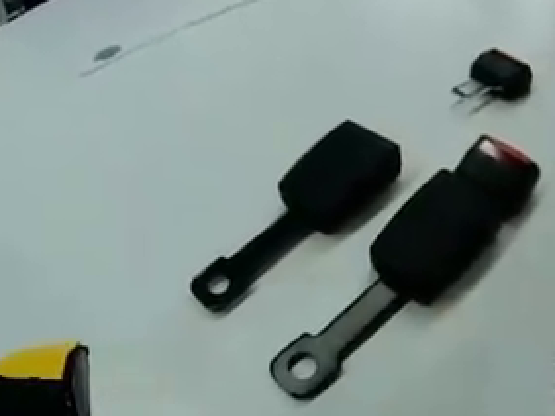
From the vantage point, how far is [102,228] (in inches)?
11.32

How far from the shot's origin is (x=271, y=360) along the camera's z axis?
0.208m

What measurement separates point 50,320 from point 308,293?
0.171 metres

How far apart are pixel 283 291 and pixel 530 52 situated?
0.367 metres

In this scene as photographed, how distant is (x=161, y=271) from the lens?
25.7 cm

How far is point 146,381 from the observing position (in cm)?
21.1

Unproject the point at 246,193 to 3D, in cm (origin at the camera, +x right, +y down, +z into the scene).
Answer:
(-2.2, -1.0, 29.2)

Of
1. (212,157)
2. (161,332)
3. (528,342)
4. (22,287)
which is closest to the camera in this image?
(528,342)

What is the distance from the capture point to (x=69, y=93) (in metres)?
0.429

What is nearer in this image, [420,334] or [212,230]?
[420,334]

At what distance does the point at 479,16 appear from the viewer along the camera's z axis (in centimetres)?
42.8

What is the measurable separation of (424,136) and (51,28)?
2.101ft

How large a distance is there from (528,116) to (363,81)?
15.3 centimetres

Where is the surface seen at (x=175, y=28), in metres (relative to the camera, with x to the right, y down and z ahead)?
(-0.138, -0.229, 0.496)

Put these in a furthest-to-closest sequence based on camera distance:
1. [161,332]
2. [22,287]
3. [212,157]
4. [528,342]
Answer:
[212,157] > [22,287] > [161,332] > [528,342]

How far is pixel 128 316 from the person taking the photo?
23.8 cm

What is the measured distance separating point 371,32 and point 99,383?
0.419 m

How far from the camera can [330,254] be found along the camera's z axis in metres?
0.249

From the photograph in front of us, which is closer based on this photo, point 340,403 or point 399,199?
point 340,403

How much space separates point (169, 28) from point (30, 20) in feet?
1.351

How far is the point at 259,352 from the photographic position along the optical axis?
215 millimetres

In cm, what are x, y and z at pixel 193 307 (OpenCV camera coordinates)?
(-5.0, 5.9, 23.8)
